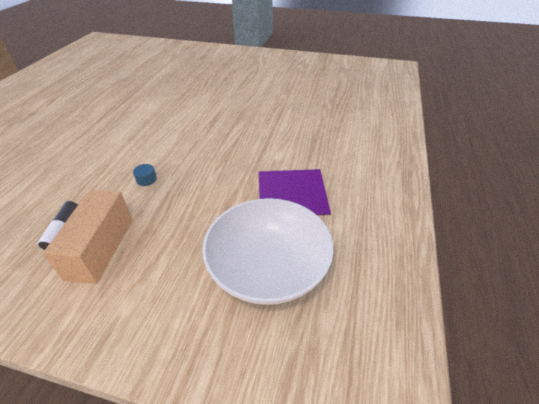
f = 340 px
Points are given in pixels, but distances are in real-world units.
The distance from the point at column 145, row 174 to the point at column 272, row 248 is 22.3 cm.
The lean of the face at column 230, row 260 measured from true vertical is 61 deg.
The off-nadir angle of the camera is 46 deg.
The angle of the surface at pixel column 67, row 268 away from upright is 0 deg.
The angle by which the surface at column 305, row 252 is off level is 31 deg.
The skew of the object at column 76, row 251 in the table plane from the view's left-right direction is 83 deg.
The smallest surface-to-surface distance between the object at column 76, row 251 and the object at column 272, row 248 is 11.8 cm.
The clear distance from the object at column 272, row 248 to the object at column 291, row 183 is 2.1 cm.
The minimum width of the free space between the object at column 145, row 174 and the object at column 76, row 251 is 6.8 cm.
